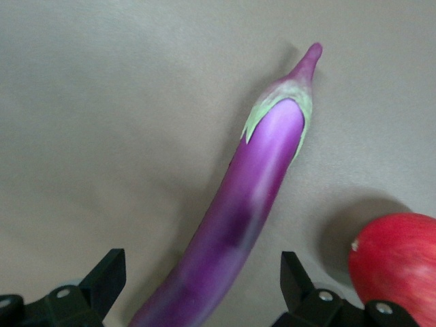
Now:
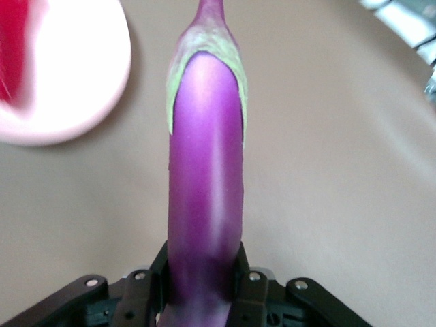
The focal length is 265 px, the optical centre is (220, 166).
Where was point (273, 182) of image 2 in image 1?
out of view
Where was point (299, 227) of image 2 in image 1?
out of view
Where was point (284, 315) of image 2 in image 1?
on the gripper
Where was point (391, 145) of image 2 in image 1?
out of view
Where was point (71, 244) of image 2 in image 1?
out of view
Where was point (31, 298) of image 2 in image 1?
out of view
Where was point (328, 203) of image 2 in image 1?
out of view
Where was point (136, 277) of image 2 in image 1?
on the gripper
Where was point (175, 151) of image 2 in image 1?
moved
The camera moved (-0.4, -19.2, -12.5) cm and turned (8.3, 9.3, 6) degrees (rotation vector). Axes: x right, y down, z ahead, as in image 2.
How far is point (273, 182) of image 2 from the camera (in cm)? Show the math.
Same point in image 1: out of view, so can't triangulate
Depth by eye: about 32.5 cm
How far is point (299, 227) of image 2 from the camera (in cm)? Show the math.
Same point in image 1: out of view, so can't triangulate
Depth by eye: about 32.9 cm
